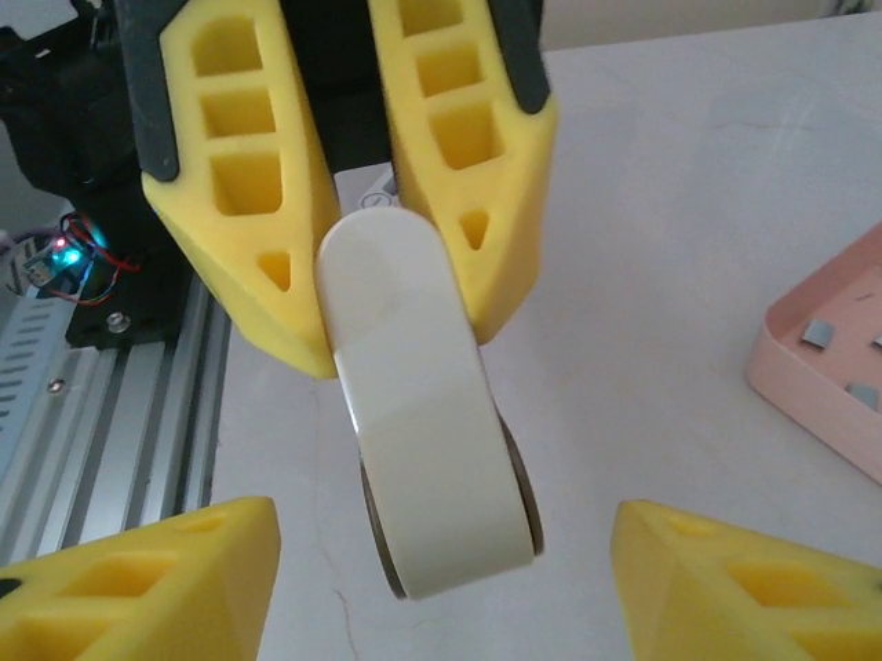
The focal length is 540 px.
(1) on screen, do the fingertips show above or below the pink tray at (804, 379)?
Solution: below
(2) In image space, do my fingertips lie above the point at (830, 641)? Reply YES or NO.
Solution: YES
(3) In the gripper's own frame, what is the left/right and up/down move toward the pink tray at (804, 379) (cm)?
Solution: 17.3 to the right, 6.4 down
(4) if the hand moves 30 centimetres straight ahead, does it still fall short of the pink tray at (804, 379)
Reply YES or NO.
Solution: NO
